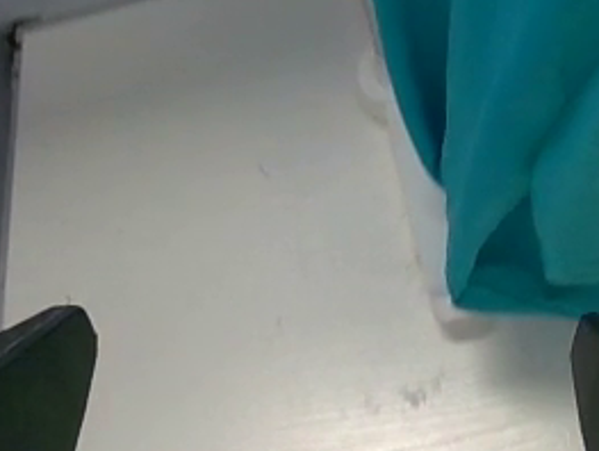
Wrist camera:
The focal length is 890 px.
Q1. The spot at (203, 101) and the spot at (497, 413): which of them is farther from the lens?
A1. The spot at (203, 101)

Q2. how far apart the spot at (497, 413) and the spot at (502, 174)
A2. 20.3 centimetres

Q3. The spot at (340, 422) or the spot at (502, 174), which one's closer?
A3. The spot at (502, 174)

